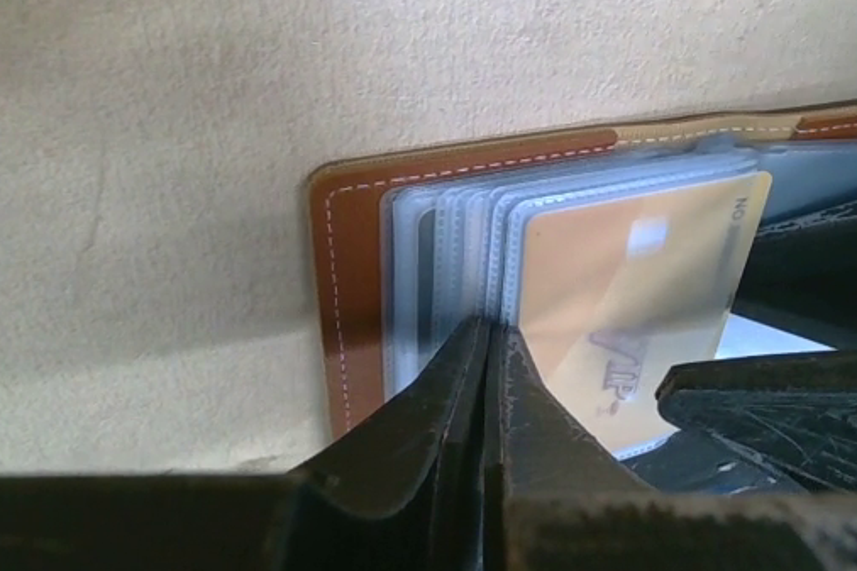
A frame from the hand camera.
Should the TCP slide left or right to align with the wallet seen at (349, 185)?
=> left
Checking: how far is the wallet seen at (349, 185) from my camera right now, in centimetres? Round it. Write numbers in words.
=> twelve centimetres
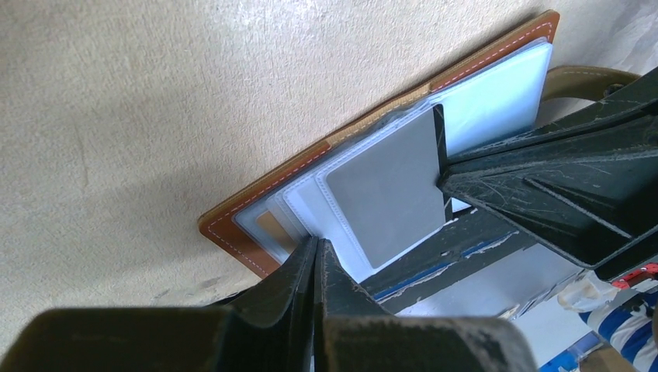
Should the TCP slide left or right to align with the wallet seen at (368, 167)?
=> right
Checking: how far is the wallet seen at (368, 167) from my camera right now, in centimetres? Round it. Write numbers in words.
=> fourteen centimetres
